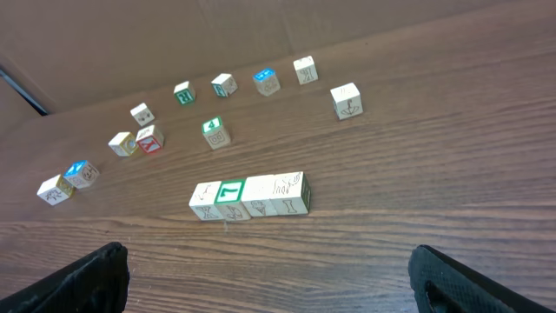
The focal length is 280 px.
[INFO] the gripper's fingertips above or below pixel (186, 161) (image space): Below.
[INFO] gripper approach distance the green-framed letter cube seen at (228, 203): 15.6 centimetres.
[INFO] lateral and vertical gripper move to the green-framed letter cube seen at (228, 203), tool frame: 4.6 centimetres to the left, then 8.5 centimetres down.
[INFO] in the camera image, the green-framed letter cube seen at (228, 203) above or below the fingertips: Above.
